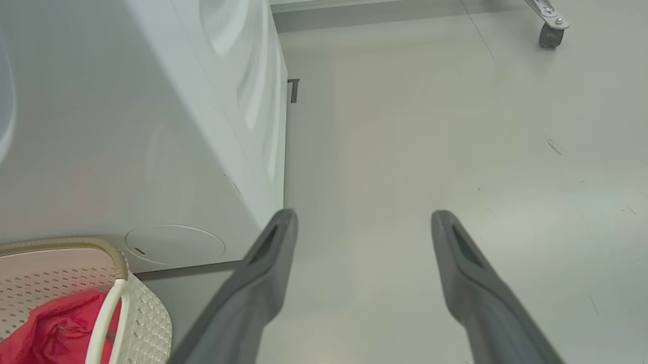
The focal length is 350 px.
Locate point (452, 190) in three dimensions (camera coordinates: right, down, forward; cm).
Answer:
(19.7, 1.4, 51.8)

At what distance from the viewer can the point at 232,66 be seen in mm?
370

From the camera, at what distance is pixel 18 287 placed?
0.424 metres

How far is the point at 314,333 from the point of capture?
0.416 m

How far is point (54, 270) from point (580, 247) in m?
0.650

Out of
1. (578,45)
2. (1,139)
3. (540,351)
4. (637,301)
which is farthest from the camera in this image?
(578,45)

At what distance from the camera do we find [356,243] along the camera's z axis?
485mm

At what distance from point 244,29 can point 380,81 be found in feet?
1.160

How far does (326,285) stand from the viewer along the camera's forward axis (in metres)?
0.452

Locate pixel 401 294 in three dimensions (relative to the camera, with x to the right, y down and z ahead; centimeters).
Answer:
(9.8, 14.3, 42.9)

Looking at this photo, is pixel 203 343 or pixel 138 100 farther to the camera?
pixel 138 100

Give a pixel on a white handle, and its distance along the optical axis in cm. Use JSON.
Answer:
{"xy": [102, 343], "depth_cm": 29.3}

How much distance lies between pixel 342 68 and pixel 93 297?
605 millimetres

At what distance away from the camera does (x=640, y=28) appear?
0.714m

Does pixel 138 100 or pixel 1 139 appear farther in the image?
pixel 1 139

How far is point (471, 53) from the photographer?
2.424ft

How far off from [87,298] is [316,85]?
1.755 ft

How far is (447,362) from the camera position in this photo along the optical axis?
0.369m
